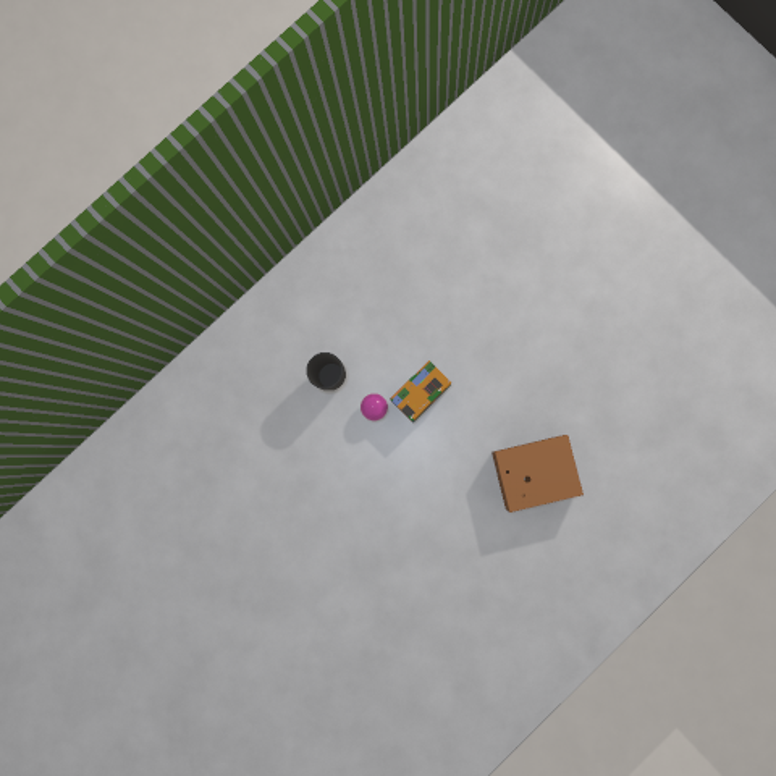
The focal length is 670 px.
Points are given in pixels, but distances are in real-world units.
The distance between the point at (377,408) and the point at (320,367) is 110 mm.
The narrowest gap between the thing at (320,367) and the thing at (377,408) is 37 mm.
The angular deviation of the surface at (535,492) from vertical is 90 deg.
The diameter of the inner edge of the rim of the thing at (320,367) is 47 mm.
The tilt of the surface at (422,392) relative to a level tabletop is 0 deg.
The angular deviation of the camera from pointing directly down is 6 deg.
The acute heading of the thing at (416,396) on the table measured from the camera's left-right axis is 45 deg.
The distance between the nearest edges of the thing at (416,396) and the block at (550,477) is 111 mm.
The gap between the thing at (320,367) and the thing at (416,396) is 71 mm.
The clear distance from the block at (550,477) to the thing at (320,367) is 236 mm.
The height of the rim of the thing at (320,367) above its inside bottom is 67 mm.
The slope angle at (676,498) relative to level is 0 deg.
